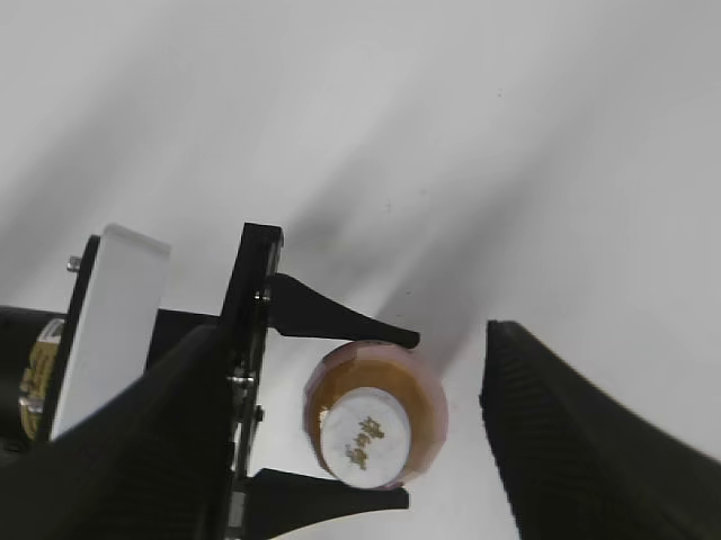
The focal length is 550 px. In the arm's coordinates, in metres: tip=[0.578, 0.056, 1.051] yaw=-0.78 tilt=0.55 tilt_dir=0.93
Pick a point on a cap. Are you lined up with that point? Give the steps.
Cap: at (365, 434)
Where the gripper would land: (376, 338)
Gap right in the image ≈ -0.002 m
Gap up in the image ≈ -0.028 m
Image right, in the arm's axes = (cos(yaw), sin(yaw)) = (cos(-0.78), sin(-0.78)) = (0.711, -0.703)
Image up, in the arm's axes = (-sin(yaw), cos(yaw)) = (0.703, 0.711)
Move = gap right × image right + gap up × image up = -0.002 × (0.711, -0.703) + (-0.028) × (0.703, 0.711) = (-0.021, -0.019) m
New position = tip + move = (0.578, 0.056) + (-0.021, -0.019) = (0.557, 0.037) m
Distance to move = √((-0.021)² + (-0.019)²) = 0.028 m
Lined up (within 0.02 m)? 0.028 ≥ 0.02, so no
